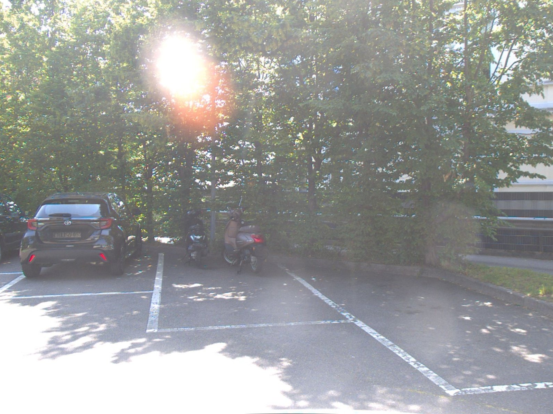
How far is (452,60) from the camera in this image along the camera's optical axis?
9.22m

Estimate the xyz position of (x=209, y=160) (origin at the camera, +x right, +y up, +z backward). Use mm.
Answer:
(-1698, 1127, -14229)

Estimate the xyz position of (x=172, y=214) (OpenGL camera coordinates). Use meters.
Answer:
(-2.56, -0.18, -13.76)

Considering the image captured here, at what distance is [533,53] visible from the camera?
8.23 m

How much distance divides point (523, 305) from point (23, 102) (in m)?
15.3

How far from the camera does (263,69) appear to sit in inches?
463

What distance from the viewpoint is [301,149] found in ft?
38.8

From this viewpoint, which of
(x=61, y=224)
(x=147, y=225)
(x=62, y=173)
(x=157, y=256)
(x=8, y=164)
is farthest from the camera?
(x=8, y=164)

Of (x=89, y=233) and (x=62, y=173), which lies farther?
(x=62, y=173)

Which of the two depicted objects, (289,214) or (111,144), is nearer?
(289,214)

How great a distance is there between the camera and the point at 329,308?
7436 mm

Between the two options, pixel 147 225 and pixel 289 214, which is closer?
pixel 289 214

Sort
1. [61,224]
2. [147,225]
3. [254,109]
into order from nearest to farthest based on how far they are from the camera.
[61,224]
[254,109]
[147,225]

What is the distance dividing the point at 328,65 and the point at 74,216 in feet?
17.2

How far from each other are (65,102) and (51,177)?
3090mm

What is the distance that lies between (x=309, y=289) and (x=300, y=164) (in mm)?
3782

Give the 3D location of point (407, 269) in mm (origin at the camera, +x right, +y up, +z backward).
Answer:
(2415, -1096, -10241)

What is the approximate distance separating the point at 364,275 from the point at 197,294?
3191 millimetres

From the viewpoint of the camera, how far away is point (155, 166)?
13522 millimetres

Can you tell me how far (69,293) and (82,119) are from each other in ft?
19.7

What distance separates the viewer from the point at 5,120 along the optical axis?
48.3 ft

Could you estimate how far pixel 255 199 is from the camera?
12051mm

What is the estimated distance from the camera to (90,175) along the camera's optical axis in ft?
49.6
